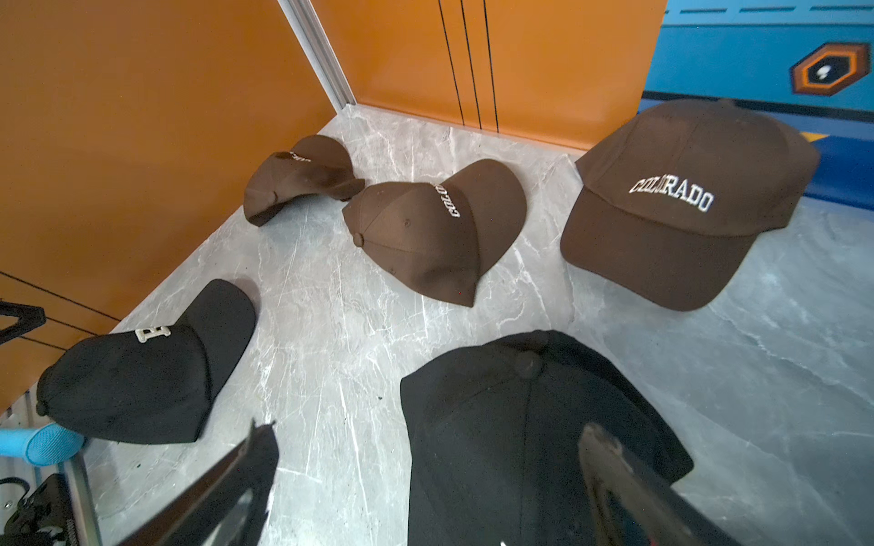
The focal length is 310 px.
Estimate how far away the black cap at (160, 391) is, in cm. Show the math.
Physical size ≈ 14.3 cm
Opposite edges: (132, 331), (184, 442)
Size in pixels = sqrt((184 - 132)^2 + (442 - 331)^2) = 123 px
Depth = focal length * physical size / size in pixels = 310 * 14.3 / 123 = 36.0 cm
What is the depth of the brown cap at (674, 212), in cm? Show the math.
Physical size ≈ 19.5 cm
Opposite edges: (637, 292), (725, 103)
Size in pixels = sqrt((725 - 637)^2 + (292 - 103)^2) = 208 px
Depth = focal length * physical size / size in pixels = 310 * 19.5 / 208 = 29.1 cm
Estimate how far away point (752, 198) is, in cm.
28.1
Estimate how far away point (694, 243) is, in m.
0.301
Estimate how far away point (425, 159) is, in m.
0.530
